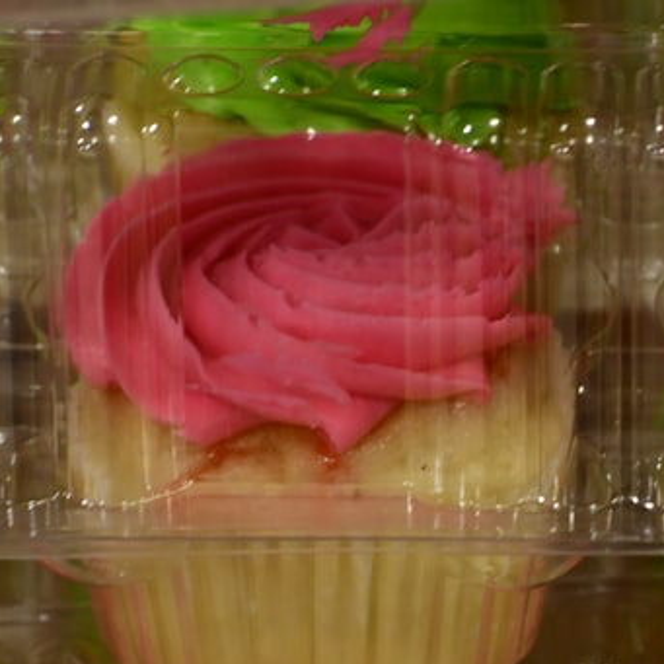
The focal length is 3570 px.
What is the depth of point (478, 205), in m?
0.479
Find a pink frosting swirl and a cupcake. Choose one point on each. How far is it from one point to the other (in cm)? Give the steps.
Pink frosting swirl: at (308, 281), depth: about 46.7 cm
Cupcake: at (318, 431), depth: about 46.6 cm
Difference in the image plane: about 2.0 cm
Depth difference = 46.7 - 46.6 = 0.1 cm
Straight-line distance = sqrt(difference in the image plane^2 + depth difference^2) = sqrt(2.0^2 + 0.1^2) = 2.0 cm
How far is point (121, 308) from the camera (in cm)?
46.7
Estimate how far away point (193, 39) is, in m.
0.489
